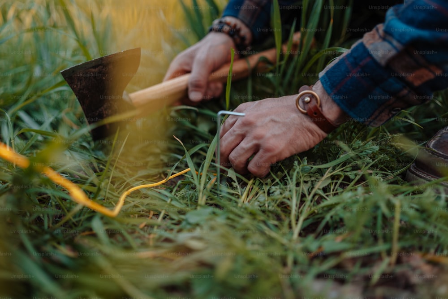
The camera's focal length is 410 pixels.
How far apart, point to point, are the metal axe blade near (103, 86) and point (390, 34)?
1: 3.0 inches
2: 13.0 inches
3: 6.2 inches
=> 2
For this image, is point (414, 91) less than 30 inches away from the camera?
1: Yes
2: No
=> 1
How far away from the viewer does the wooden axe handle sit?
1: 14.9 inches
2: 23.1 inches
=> 2
